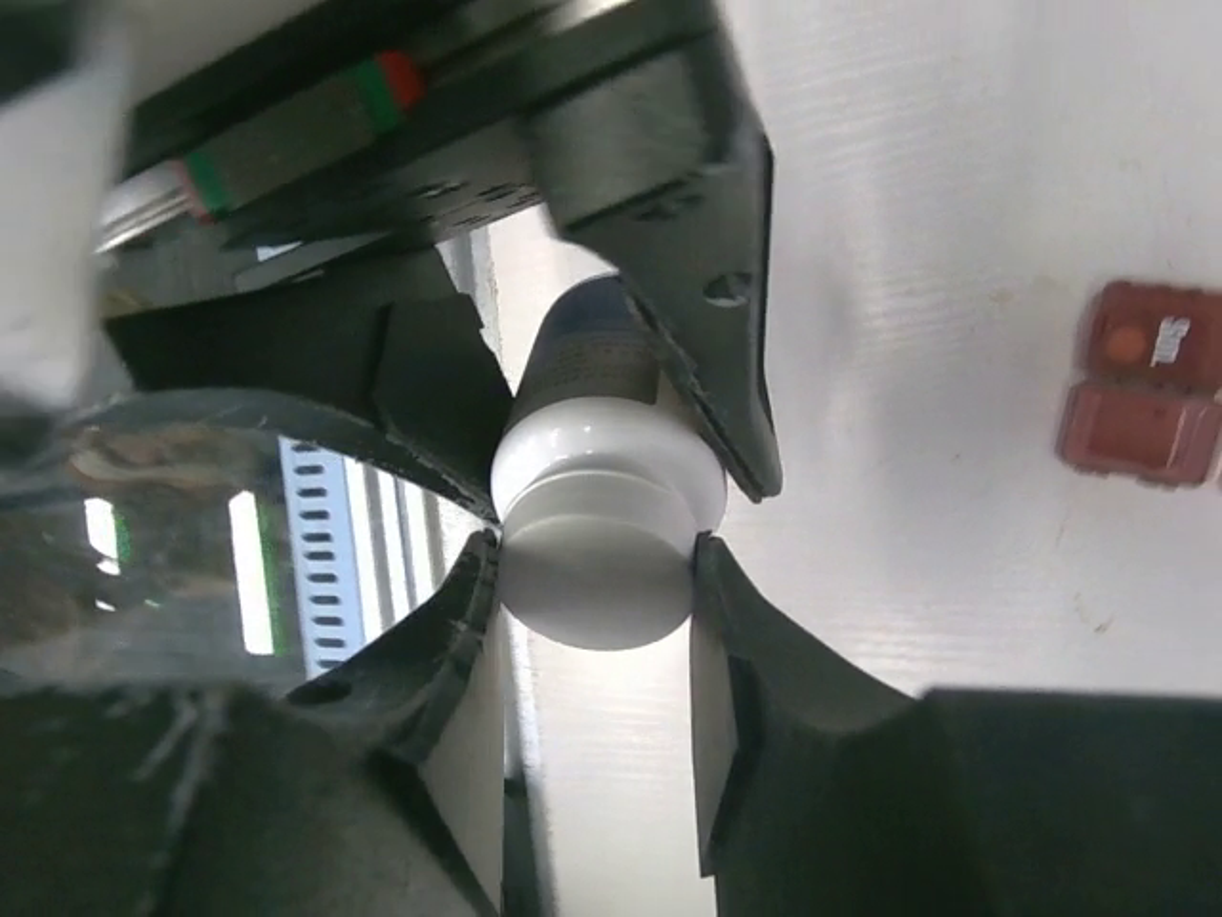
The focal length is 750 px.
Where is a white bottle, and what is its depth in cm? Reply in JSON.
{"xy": [608, 482], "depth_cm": 13.7}
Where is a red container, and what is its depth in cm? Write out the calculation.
Position in the image: (1156, 438)
Endpoints: (1134, 476), (1147, 393)
Apparent span = √((1147 − 1134)² + (476 − 393)²) = 84 px
True span ≈ 2.5 cm
Depth = focal length × true span / apparent span = 750 × 2.5 / 84 = 22.3 cm
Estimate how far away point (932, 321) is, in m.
0.254
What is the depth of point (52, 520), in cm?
42.7
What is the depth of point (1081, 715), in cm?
3.4
